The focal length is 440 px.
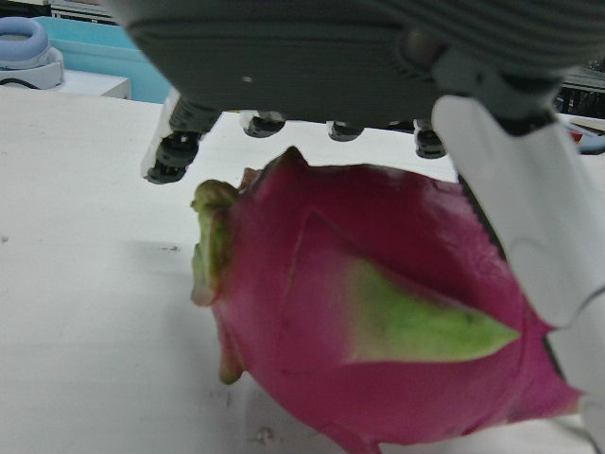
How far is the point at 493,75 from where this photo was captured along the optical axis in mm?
70

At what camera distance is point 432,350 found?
0.107 meters

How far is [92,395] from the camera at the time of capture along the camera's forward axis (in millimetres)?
180

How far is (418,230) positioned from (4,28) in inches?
30.72

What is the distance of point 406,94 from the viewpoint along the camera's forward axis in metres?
0.093

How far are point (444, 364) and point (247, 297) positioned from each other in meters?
0.058

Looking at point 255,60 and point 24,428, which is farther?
point 24,428

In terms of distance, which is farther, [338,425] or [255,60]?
[338,425]

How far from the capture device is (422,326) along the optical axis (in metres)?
0.107

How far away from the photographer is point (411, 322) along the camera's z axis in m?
0.107

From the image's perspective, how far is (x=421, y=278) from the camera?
0.368ft

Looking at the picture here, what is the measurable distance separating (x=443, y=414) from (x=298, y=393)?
1.60 inches

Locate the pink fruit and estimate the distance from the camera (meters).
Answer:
[379,331], 0.109 meters

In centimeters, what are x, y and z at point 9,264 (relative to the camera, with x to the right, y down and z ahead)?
(-16.4, 2.2, 24.3)

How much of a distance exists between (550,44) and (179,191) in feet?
1.025

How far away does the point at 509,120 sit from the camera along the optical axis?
74mm

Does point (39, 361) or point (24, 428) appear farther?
point (39, 361)

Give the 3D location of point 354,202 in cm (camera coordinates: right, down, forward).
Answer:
(1.4, -0.6, 12.0)
